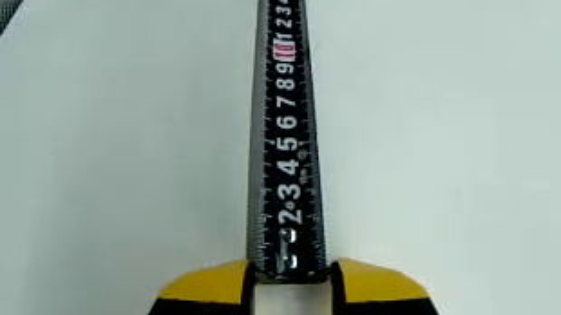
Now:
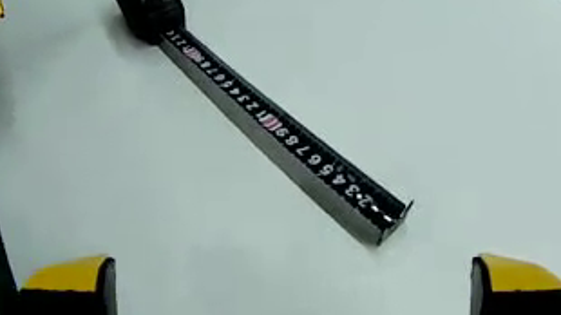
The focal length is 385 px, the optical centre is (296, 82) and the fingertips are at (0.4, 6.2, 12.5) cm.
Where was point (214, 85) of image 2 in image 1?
out of view
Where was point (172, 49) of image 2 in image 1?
out of view
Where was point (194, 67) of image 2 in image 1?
out of view
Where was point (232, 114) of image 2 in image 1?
[263, 23]
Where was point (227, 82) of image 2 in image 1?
out of view
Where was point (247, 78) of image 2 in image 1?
out of view
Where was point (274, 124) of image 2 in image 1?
[286, 54]
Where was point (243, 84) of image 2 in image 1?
out of view
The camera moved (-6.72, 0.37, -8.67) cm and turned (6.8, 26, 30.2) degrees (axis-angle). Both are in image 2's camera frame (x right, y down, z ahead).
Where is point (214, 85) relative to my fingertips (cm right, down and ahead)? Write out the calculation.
Same point in image 1: out of view, so can't triangulate
Depth ≈ 27.6 cm
Right of the camera = (x − centre x) × depth / focal length = (214 − 296) × 27.6 / 385 = -5.9 cm
Down from the camera = (y − centre y) × depth / focal length = (85 − 82) × 27.6 / 385 = 0.2 cm
Offset = (right, down, depth) − fingertips = (-5.9, 0.2, 27.6) − (0.4, 6.2, 12.5) = (-6.3, -6.0, 15.1) cm
Would the fingertips close on that exact spot? no
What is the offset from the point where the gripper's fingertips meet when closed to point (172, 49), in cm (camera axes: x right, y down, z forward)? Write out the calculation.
Same point in image 1: out of view, so can't triangulate
Depth ≈ 31.2 cm
Right of the camera ≈ -10.4 cm
Down from the camera ≈ -2.7 cm
Offset = (right, down, depth) − fingertips = (-10.4, -2.7, 31.2) − (0.4, 6.2, 12.5) = (-10.8, -8.9, 18.7) cm
Would the fingertips close on that exact spot? no
